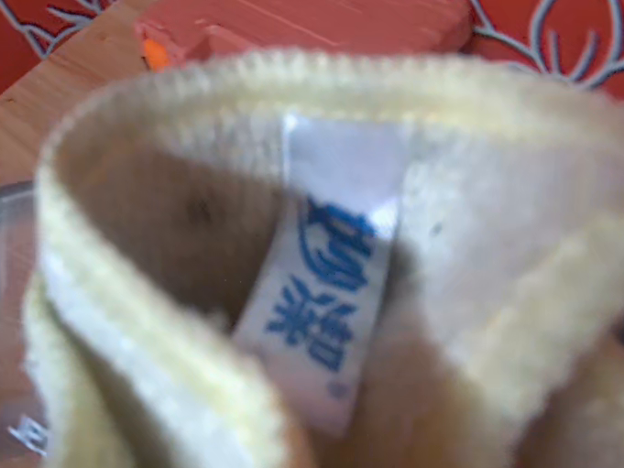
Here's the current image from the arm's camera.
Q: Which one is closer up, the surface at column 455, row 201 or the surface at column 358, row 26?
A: the surface at column 455, row 201
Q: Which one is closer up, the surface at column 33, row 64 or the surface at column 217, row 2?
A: the surface at column 217, row 2
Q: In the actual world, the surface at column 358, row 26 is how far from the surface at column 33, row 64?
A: 41.4 cm
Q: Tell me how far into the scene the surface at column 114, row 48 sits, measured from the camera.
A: 70.8 cm
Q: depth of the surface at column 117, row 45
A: 71.0 cm
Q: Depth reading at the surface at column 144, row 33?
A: 61.8 cm
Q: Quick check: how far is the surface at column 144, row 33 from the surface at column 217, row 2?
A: 7.6 cm
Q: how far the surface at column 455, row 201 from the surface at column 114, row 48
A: 69.2 cm
